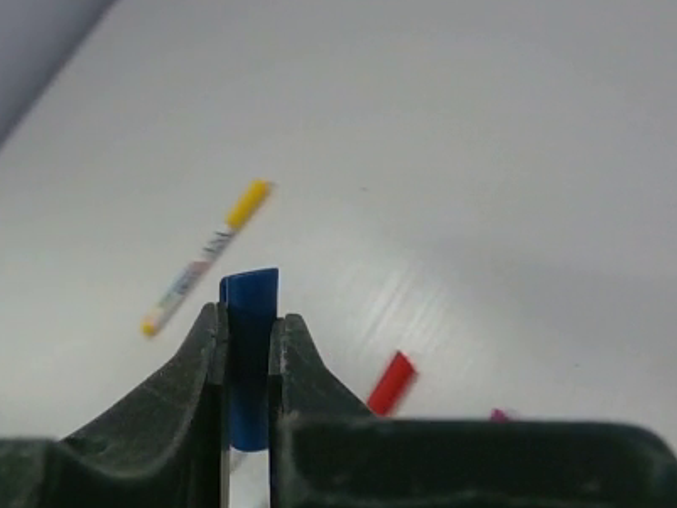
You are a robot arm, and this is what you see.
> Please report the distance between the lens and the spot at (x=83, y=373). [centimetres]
It's 48.4 cm away.
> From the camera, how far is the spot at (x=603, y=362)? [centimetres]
The depth is 34.2 cm.
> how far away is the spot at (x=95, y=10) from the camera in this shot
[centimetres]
Depth: 80.7 cm.
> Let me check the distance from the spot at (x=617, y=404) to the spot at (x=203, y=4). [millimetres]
Roughly 553 mm in a straight line.
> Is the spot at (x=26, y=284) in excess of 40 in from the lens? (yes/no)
no
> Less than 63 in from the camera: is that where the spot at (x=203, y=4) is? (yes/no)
yes
